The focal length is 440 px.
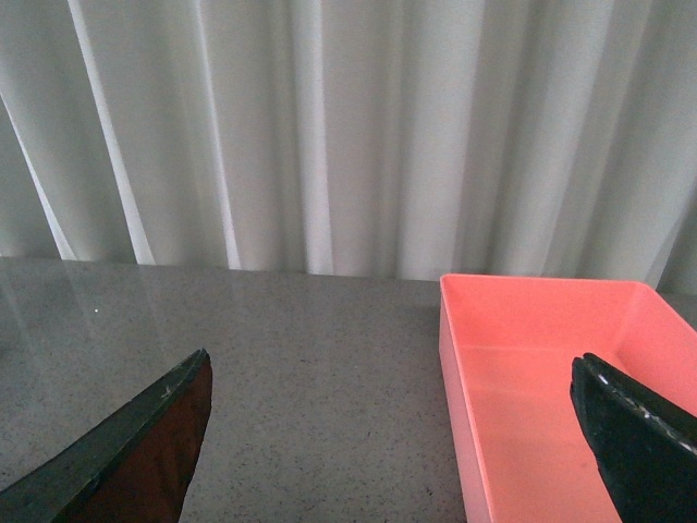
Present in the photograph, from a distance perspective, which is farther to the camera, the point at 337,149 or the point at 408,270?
the point at 408,270

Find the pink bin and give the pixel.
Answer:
[533,283]

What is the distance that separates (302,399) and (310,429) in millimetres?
43

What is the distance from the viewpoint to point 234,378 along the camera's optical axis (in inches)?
20.09

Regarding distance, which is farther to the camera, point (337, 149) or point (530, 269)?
point (530, 269)

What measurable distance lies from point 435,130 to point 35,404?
592 mm

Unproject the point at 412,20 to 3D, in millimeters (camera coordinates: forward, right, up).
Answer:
(545, 81, 313)

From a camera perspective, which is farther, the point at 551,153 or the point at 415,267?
the point at 415,267

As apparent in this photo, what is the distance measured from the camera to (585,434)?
0.310ft

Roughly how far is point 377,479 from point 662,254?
0.544 metres

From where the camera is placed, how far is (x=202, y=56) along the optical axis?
568mm

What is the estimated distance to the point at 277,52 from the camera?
59.8cm

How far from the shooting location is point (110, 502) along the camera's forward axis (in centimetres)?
6.5

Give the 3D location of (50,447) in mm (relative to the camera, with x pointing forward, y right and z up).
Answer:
(432, -299, -181)

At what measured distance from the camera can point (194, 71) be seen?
60.7 centimetres

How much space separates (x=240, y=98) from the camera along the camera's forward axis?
60.3cm

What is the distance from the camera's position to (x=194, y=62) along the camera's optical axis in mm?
597

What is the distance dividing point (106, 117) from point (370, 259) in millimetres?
448
